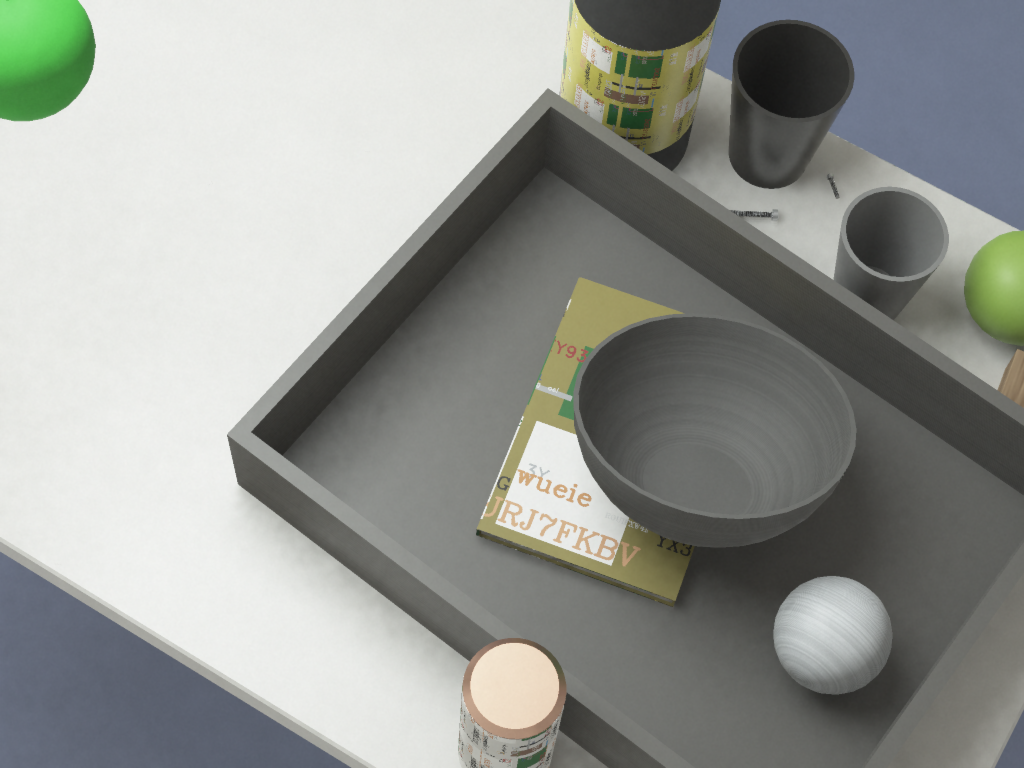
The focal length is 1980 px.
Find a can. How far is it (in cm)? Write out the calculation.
Position in the image: (510, 706)
Opposite edges: (461, 700), (563, 707)
Apparent size = sqrt((563 - 461)^2 + (707 - 700)^2) = 102 px
True size: about 5.2 cm
Distance from the camera = focal length * true size / apparent size = 1980 * 5.2 / 102 = 100.9 cm
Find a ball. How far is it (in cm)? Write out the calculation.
Position in the image: (832, 635)
Opposite edges: (790, 593), (874, 677)
Apparent size = sqrt((874 - 790)^2 + (677 - 593)^2) = 119 px
True size: about 6.5 cm
Distance from the camera = focal length * true size / apparent size = 1980 * 6.5 / 119 = 108.2 cm
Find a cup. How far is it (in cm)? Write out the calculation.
Position in the image: (889, 247)
Opposite edges: (855, 293), (920, 195)
Apparent size = sqrt((920 - 855)^2 + (293 - 195)^2) = 118 px
True size: about 7.1 cm
Distance from the camera = focal length * true size / apparent size = 1980 * 7.1 / 118 = 119.1 cm
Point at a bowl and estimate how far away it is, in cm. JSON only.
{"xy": [711, 428], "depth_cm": 119.7}
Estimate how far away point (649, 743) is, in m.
1.055
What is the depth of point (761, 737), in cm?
113.3
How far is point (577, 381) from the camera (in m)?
1.129
